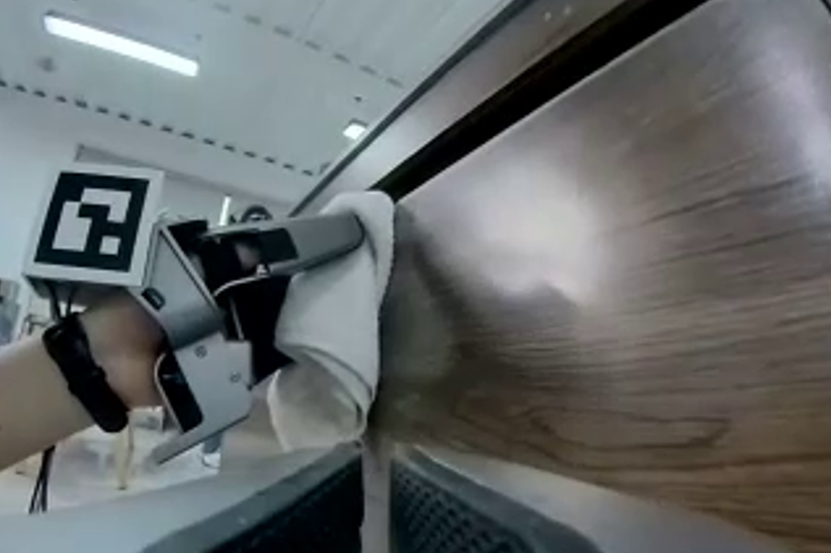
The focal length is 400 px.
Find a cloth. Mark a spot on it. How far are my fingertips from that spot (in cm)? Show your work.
Where the fingertips would meet: pixel (351, 436), depth: about 10.7 cm
Cloth: pixel (328, 321), depth: about 23.8 cm
Forward = object depth - fingertip depth = 23.8 - 10.7 = 13.1 cm
Right of the fingertips: about -2.1 cm
Down from the fingertips: about -1.0 cm
Straight-line distance = sqrt(forward^2 + right^2 + down^2) = sqrt(13.1^2 + (-2.1)^2 + (-1.0)^2) = 13.3 cm
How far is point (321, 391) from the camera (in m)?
0.243
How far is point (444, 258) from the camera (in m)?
0.225
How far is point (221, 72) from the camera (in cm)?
317.7
